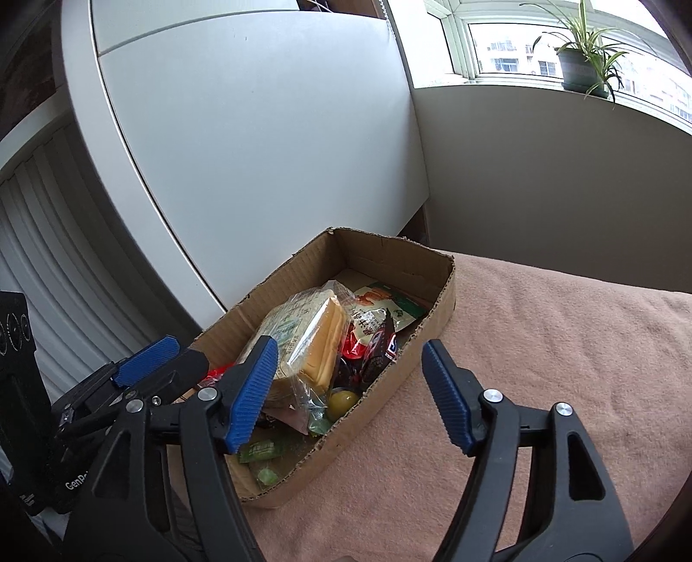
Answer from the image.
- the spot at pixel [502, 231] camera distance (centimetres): 64.7
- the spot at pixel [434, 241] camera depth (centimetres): 82.8
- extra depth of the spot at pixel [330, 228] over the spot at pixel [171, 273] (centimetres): 7.4
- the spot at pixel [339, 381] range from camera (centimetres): 21.6
